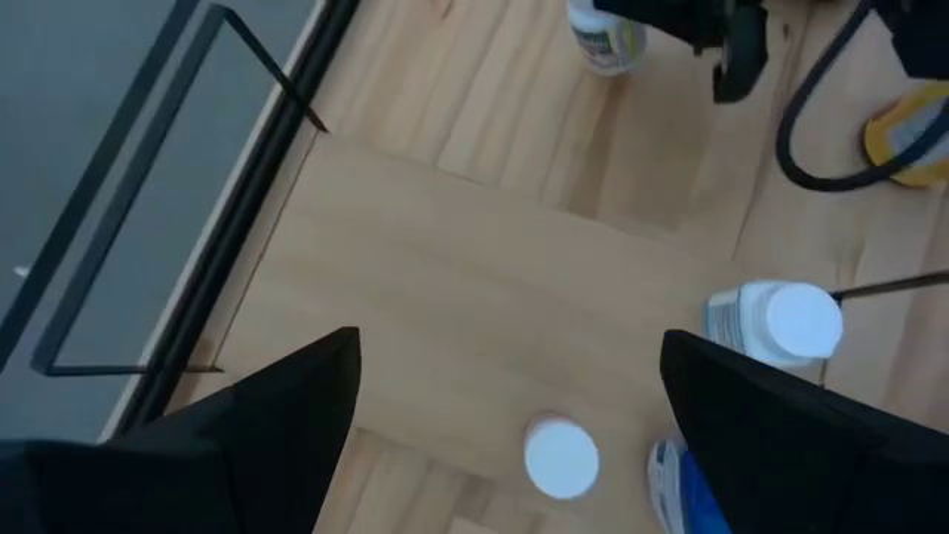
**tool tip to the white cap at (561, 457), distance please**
16.2 cm

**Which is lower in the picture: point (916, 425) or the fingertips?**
point (916, 425)

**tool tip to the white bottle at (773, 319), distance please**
20.1 cm

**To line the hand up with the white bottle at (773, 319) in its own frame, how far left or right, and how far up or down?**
right: 14.4 cm, then down: 5.3 cm

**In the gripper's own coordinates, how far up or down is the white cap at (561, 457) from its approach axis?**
down: 12.0 cm

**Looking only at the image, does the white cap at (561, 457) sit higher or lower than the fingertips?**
lower

